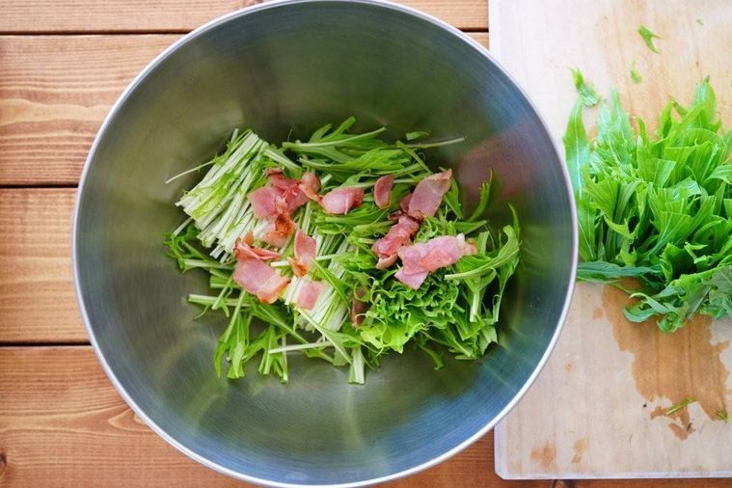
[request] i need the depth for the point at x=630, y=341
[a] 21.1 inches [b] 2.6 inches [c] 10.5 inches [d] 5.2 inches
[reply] a
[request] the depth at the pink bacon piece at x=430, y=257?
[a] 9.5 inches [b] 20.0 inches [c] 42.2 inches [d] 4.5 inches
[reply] b
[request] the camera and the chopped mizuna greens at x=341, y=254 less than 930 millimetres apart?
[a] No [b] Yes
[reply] b
